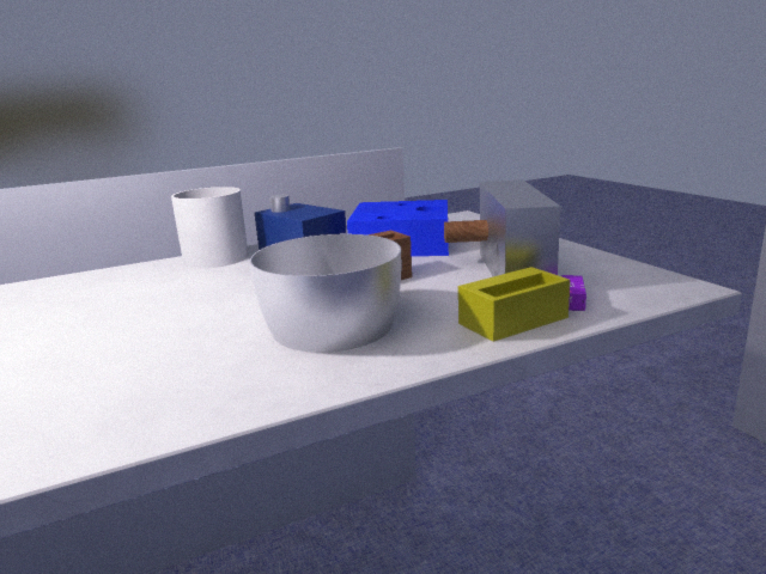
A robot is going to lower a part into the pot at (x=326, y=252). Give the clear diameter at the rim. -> 15.7 cm
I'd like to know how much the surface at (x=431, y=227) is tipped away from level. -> 90°
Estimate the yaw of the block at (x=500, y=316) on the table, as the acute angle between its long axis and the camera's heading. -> 61°
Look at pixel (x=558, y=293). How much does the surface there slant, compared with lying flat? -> 90°
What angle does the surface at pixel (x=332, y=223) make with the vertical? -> 0°
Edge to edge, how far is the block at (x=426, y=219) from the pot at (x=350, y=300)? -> 18.9 cm
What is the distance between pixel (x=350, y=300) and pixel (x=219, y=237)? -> 39.6 cm
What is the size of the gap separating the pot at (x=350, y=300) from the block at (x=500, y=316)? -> 6.2 cm
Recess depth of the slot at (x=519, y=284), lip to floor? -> 1.2 cm
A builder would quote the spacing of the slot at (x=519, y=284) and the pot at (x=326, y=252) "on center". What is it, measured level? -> 20.4 cm
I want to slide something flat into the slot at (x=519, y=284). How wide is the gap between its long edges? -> 2.9 cm
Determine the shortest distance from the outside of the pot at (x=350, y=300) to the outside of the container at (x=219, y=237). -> 23.9 cm
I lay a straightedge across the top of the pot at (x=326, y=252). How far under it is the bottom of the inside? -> 8.1 cm
